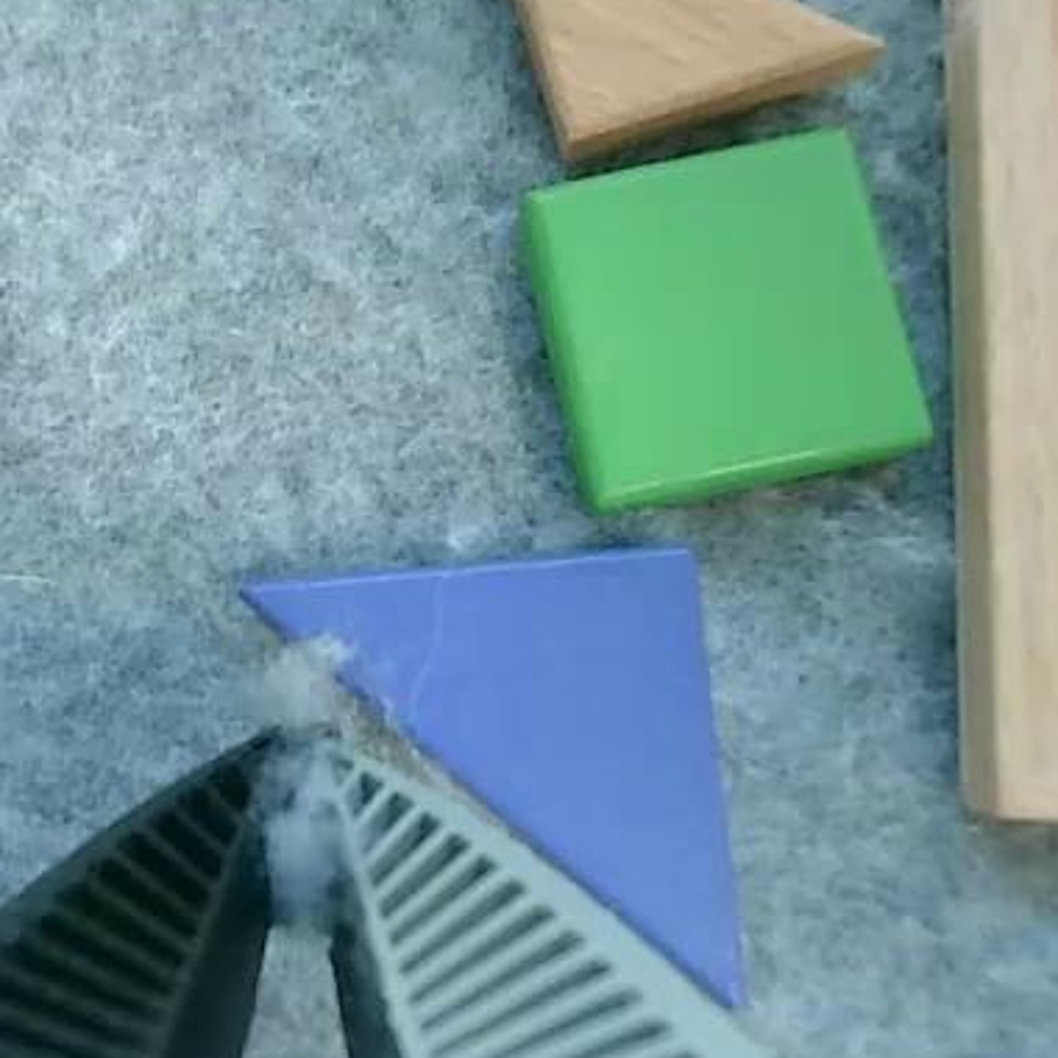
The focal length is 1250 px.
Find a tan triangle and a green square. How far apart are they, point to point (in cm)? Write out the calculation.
Tan triangle: pixel (661, 26), depth ≈ 13.4 cm
Green square: pixel (722, 316), depth ≈ 13.0 cm
Gap in the image plane ≈ 3.2 cm
Depth gap = 13.4 - 13.0 = 0.4 cm
Distance = √(gap in the image plane² + depth gap²) = √(3.2² + 0.4²) = 3.2 cm
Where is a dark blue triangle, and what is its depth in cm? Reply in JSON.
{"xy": [549, 711], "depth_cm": 12.7}
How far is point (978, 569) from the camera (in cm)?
12.8
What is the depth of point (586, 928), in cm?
9.4
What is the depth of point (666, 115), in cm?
13.5
